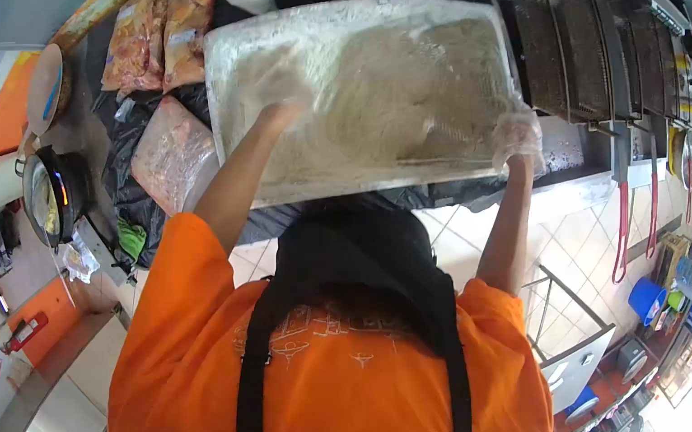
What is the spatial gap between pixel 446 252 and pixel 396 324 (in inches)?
53.03

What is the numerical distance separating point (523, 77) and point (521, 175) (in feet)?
0.975

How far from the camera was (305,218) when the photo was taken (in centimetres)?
60.0

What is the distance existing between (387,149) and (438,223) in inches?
41.72

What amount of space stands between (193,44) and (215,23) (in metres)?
0.064

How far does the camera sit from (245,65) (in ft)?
1.636

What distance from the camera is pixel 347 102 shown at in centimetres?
52.0

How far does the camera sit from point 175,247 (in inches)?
9.55

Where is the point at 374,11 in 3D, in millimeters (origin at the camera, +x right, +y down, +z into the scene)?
(50, -350, 381)

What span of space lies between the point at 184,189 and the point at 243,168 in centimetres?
31.9

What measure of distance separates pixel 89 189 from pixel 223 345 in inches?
32.10

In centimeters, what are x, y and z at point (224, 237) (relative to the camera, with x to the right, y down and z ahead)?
(-15.5, 2.8, 33.1)

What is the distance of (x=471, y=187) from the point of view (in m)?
0.591

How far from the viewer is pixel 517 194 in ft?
1.206

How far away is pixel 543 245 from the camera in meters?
1.473

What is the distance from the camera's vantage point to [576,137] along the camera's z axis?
0.581 meters

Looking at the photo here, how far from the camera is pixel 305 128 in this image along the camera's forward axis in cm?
55.4

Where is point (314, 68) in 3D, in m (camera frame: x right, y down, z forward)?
(-0.063, -0.301, 0.508)
